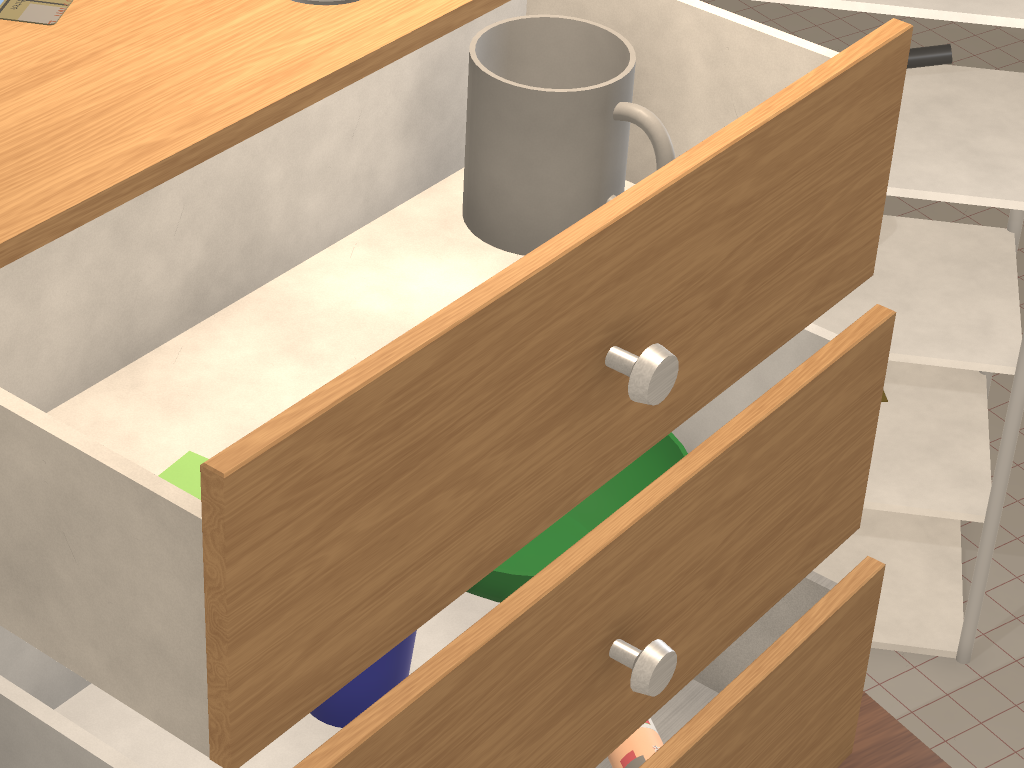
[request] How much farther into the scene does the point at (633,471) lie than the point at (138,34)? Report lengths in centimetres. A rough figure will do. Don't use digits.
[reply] twenty-four centimetres
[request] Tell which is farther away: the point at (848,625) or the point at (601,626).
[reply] the point at (848,625)
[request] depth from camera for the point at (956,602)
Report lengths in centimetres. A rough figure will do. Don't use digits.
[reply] two hundred ninety centimetres
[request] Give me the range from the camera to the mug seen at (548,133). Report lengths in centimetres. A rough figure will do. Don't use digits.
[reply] one hundred twenty-two centimetres
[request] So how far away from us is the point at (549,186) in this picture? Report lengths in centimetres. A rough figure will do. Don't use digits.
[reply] one hundred twenty-four centimetres
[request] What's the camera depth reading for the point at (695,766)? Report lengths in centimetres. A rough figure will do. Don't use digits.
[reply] one hundred twenty-four centimetres
